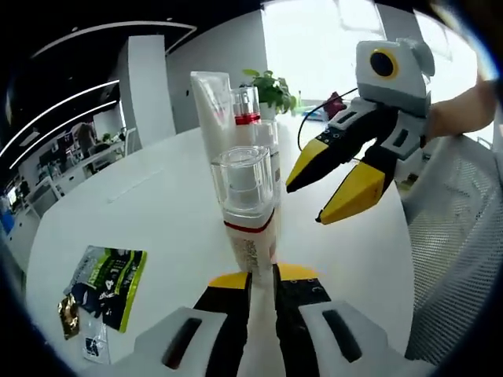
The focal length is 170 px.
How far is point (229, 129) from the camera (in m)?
0.175
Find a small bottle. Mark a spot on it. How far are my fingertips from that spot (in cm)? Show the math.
Where the fingertips would meet: pixel (252, 252), depth: about 12.4 cm
Small bottle: pixel (241, 169), depth: about 7.3 cm
Ahead = object depth - fingertip depth = 7.3 - 12.4 = -5.1 cm
Right of the fingertips: about -0.4 cm
Down from the fingertips: about -5.9 cm
Distance = sqrt(ahead^2 + right^2 + down^2) = sqrt((-5.1)^2 + (-0.4)^2 + (-5.9)^2) = 7.8 cm
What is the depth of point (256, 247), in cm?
9.6
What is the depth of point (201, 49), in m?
2.195
